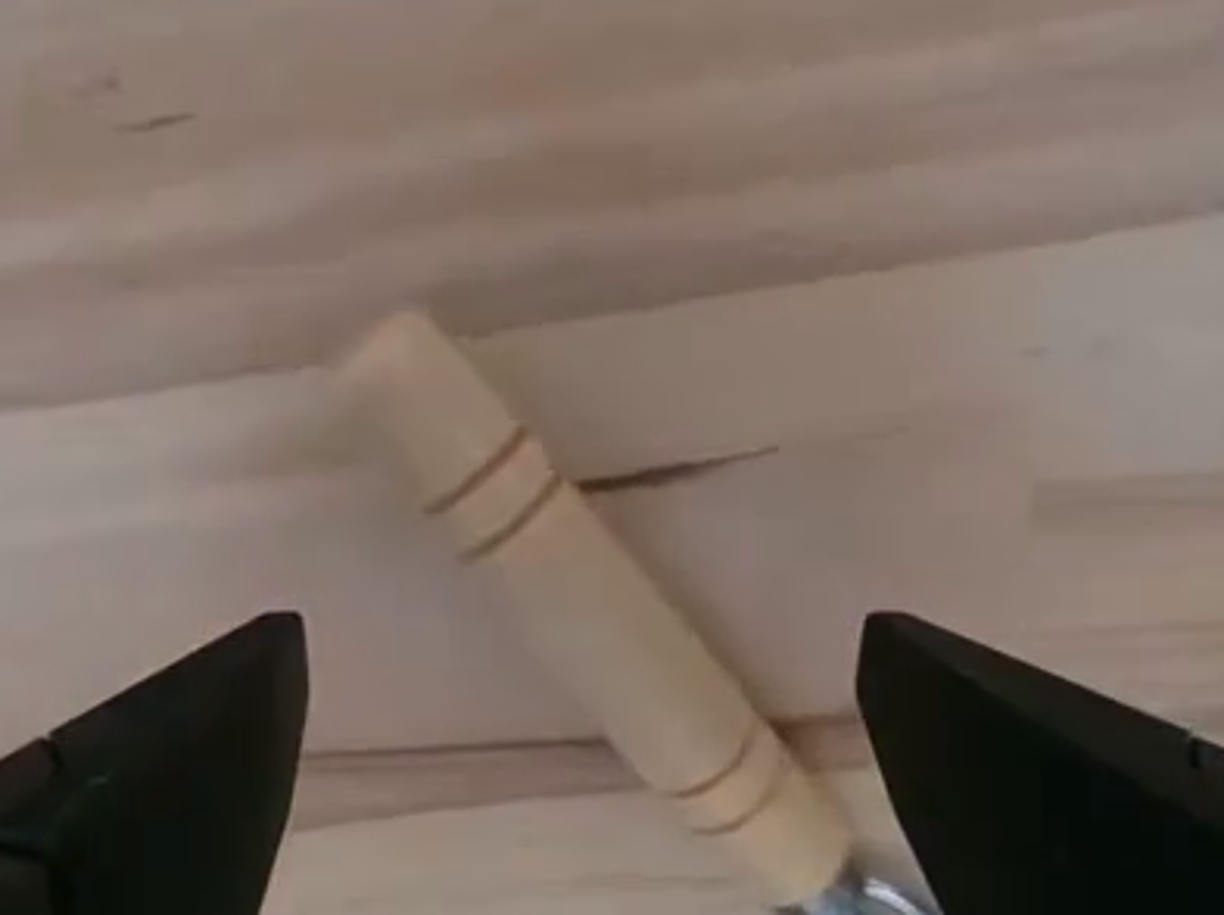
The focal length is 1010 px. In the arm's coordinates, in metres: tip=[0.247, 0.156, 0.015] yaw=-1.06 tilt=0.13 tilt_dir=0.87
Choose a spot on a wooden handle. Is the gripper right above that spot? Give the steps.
Wooden handle: at (612, 639)
Spot straight below the gripper: (590, 637)
Gap right in the image ≈ 0.002 m
Gap up in the image ≈ -0.001 m
Image right, in the arm's axes = (cos(yaw), sin(yaw)) = (cos(-1.06), sin(-1.06)) = (0.489, -0.872)
Image up, in the arm's axes = (-sin(yaw), cos(yaw)) = (0.872, 0.489)
Move = gap right · image right + gap up · image up = 0.002 · (0.489, -0.872) + (-0.001) · (0.872, 0.489) = (0.000, -0.002) m
Goal = tip + move = (0.247, 0.156) + (0.000, -0.002) = (0.247, 0.154) m
Distance to move = √(0.000² + (-0.002)²) = 0.002 m
Lined up (within 0.02 m)? 0.002 < 0.02, so yes
